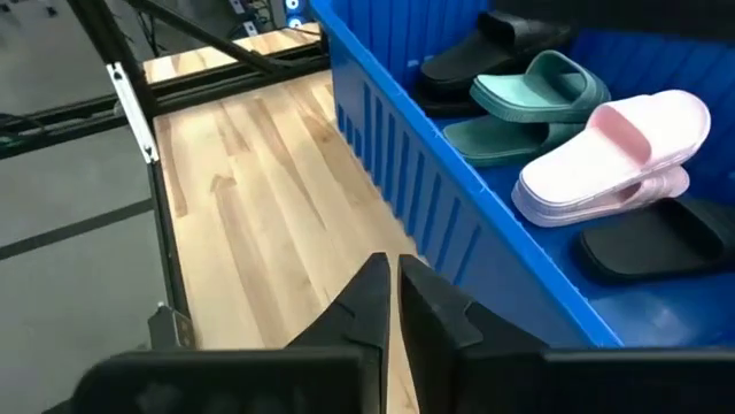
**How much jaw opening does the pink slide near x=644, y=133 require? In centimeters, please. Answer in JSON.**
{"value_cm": 10.5}

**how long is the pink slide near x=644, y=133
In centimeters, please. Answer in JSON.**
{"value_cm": 25.0}

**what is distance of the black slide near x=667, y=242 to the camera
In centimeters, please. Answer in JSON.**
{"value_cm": 44.2}

